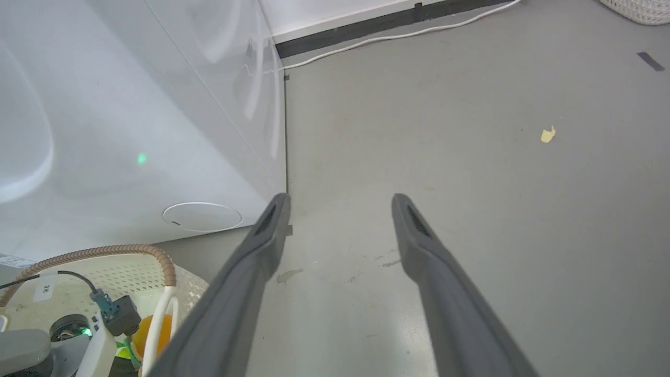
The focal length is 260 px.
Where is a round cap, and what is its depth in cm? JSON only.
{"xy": [201, 216], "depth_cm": 40.5}
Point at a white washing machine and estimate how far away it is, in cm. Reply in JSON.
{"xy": [131, 130], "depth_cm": 24.4}
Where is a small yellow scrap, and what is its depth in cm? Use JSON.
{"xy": [548, 134], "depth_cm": 46.5}
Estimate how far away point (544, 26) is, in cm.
60.2
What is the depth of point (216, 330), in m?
0.058
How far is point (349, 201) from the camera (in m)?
0.483
